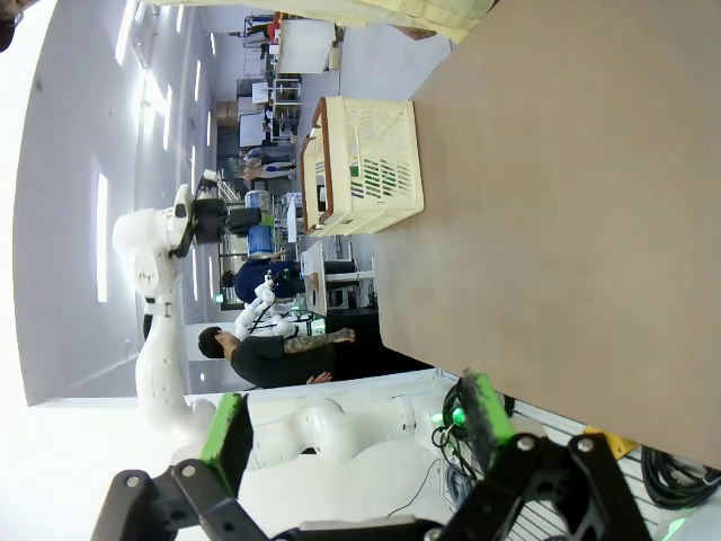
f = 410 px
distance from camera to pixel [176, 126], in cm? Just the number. 459.8
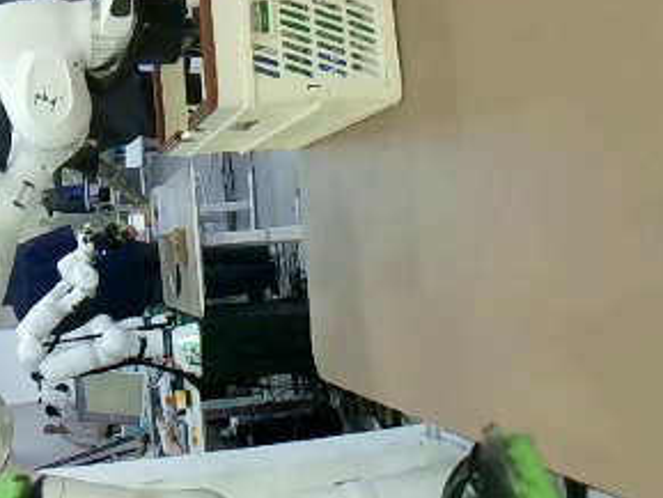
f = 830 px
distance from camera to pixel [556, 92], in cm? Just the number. 59.1
